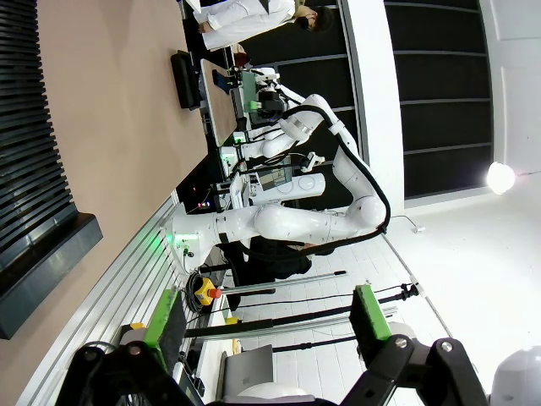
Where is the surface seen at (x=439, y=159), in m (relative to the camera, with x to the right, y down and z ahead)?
(3.182, -0.902, 5.082)

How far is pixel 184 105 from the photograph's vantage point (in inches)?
33.11

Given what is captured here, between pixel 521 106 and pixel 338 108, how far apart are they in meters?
3.40

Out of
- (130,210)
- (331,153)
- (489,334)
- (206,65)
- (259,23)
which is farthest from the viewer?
(331,153)

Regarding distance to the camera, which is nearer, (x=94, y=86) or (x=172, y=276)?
(x=94, y=86)

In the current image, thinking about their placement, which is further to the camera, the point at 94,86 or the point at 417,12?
the point at 417,12

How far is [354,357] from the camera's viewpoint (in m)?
2.87

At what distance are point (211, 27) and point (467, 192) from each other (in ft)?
18.20

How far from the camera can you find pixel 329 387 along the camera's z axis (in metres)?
2.58

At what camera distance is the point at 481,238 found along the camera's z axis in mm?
4003

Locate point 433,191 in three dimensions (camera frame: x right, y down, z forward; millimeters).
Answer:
(3147, -310, 5331)

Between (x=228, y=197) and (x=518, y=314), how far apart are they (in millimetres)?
3506

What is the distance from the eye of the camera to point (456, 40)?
4.18 meters

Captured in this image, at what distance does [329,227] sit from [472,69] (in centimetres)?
557.7

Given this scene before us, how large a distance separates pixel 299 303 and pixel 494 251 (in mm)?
3010

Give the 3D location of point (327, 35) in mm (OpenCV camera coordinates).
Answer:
(926, -2774, 4333)

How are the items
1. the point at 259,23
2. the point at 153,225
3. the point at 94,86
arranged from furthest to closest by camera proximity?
the point at 259,23 → the point at 153,225 → the point at 94,86

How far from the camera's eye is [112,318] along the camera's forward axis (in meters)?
0.58

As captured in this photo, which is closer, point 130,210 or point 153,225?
point 130,210

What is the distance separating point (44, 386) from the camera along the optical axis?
12.34 inches

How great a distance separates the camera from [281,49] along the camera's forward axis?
4442 mm

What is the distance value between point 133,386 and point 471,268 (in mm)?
4482

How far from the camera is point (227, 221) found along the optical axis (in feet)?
3.29
